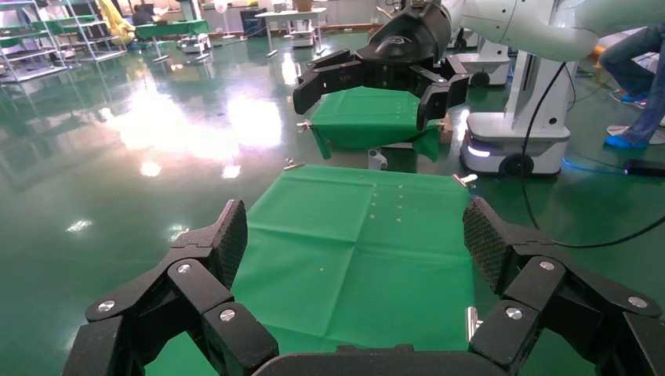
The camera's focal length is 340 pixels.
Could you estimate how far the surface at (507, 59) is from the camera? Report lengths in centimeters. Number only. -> 371.5
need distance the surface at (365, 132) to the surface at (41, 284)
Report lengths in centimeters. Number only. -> 176.0
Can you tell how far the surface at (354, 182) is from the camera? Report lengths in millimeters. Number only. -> 1033
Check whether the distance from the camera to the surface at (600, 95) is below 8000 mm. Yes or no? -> yes
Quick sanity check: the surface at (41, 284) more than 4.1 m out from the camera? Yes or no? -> no
